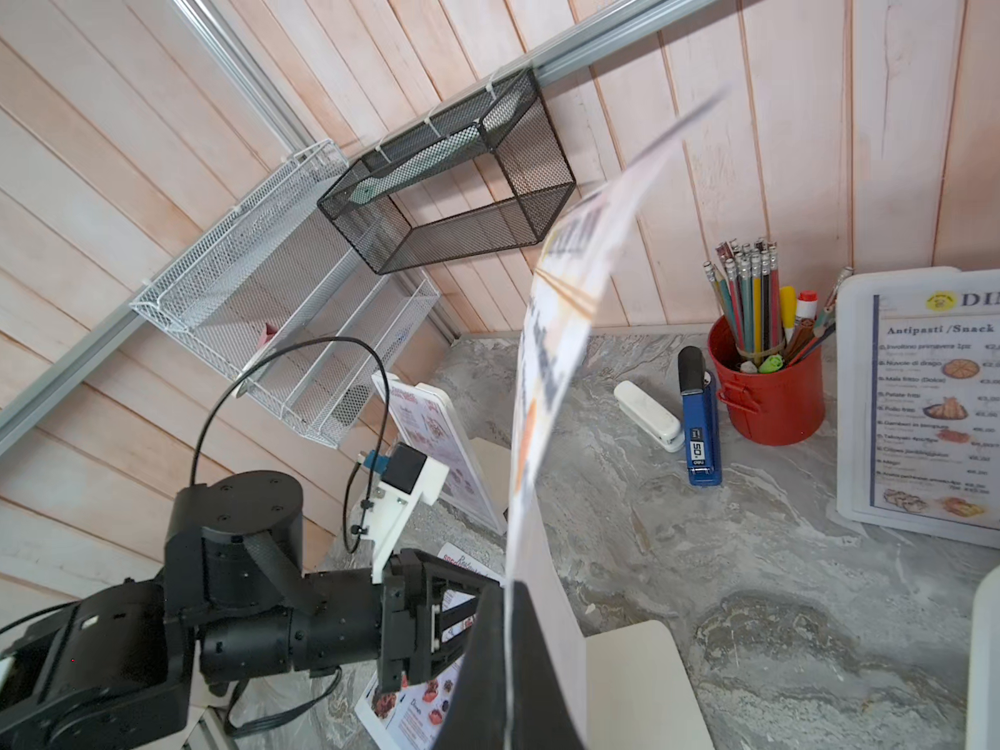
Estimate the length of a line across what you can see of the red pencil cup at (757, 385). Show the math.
Actual size ≈ 11.8 cm
Opposite edges: (717, 372), (824, 408)
Size in pixels = √((824 − 717)² + (408 − 372)²) = 113 px
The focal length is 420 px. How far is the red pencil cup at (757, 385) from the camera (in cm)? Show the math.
Depth = focal length × actual size / size in pixels = 420 × 11.8 / 113 = 43.9 cm
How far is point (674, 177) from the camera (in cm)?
51.1
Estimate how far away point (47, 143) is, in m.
0.528
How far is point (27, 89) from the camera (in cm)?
51.5
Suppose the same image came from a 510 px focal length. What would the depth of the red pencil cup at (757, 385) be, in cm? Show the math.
Depth = focal length × actual size / size in pixels = 510 × 11.8 / 113 = 53.3 cm
